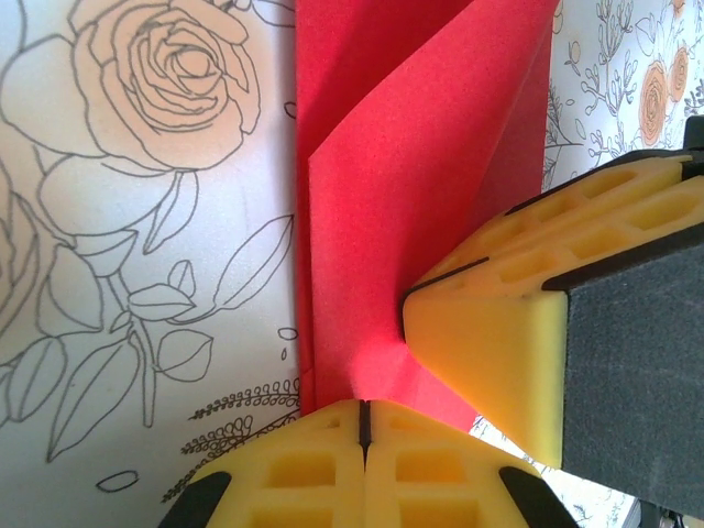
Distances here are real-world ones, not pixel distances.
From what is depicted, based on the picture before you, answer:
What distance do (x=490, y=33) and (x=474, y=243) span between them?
0.049 meters

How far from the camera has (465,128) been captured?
3.98 inches

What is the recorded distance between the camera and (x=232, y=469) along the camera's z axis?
64mm

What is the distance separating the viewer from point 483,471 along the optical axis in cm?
6.2

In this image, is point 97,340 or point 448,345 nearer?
point 97,340

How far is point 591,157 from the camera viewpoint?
6.37 inches

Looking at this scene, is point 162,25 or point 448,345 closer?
point 162,25

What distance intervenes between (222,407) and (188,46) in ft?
0.190

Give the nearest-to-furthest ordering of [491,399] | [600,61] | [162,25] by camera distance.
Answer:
[162,25]
[491,399]
[600,61]

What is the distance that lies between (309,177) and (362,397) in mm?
49

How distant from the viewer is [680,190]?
0.074 m

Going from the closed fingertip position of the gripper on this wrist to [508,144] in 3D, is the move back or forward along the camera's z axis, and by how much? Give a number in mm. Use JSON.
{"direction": "forward", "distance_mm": 23}

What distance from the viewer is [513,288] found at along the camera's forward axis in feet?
0.242

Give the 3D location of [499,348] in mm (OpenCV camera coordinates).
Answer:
(26, 15, 76)

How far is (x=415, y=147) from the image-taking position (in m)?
0.091

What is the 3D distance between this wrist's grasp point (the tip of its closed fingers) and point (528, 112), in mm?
94

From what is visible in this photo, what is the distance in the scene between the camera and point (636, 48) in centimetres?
17.6

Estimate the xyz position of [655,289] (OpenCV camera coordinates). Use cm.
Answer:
(4.3, 0.4, 6.2)

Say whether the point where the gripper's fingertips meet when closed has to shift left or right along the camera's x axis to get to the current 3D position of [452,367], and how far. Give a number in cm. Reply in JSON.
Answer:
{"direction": "right", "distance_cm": 1.8}

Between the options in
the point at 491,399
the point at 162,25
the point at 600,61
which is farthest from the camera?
the point at 600,61

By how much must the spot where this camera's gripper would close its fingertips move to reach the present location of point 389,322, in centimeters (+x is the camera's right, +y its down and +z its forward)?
(0.6, -2.1, 0.2)

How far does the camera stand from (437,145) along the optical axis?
0.314 feet

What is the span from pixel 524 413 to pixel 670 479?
0.025 m

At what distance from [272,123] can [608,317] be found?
62mm

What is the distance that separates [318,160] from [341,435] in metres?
0.048

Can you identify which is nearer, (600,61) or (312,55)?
(312,55)

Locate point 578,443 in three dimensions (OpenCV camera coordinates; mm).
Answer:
(39, 31, 74)
